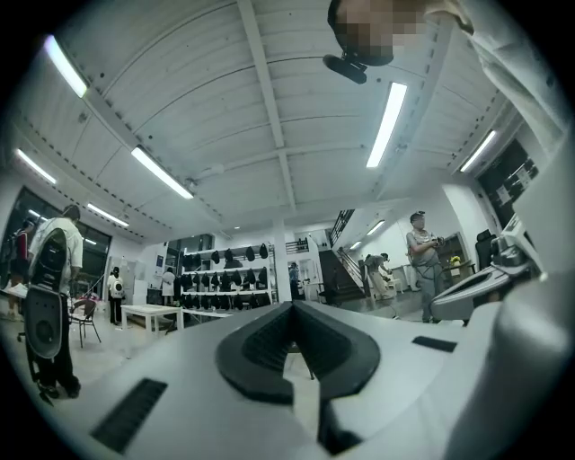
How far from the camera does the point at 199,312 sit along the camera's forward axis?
1.937 m

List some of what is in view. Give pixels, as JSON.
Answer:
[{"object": "hall", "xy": [422, 260]}]

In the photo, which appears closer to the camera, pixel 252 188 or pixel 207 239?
pixel 252 188

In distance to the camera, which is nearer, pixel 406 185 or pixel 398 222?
pixel 406 185

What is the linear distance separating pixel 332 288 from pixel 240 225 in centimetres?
322.9

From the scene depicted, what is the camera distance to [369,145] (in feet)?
5.713

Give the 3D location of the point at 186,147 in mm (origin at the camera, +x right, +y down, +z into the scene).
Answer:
(-1437, -1189, 1441)

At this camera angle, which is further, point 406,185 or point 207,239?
point 207,239

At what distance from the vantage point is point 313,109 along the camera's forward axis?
1273 millimetres

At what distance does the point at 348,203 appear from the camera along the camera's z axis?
9.740 feet

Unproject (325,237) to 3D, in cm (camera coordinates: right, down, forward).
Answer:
(183.1, 25.6, 666.9)

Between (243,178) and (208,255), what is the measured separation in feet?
5.379

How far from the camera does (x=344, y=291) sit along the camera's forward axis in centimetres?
422.4

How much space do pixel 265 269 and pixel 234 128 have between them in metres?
2.083

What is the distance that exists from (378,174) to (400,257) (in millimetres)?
2731

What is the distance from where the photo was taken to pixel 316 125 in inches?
58.14

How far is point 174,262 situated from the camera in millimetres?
4880

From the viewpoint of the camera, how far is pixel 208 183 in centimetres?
216.1
